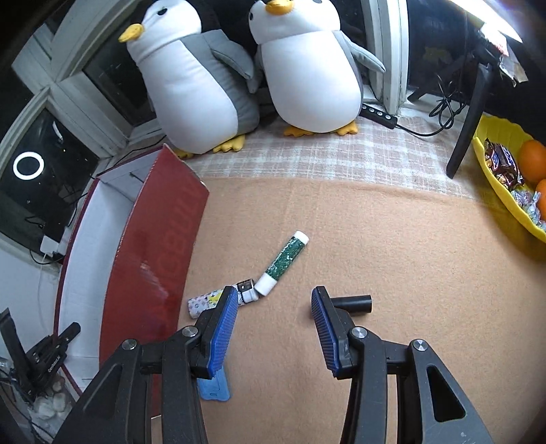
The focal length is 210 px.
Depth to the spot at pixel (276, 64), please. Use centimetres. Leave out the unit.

18.3

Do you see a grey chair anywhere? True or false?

false

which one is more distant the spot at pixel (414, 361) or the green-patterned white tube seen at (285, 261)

green-patterned white tube seen at (285, 261)

